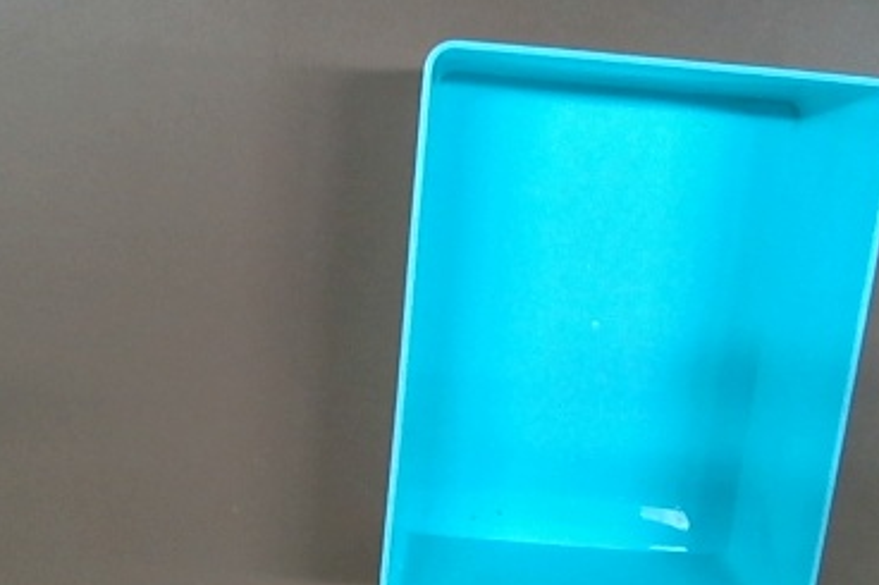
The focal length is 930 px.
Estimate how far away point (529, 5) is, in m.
0.547
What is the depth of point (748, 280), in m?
0.578
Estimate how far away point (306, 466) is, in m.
0.603
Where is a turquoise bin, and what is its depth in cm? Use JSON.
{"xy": [646, 237], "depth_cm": 57.3}
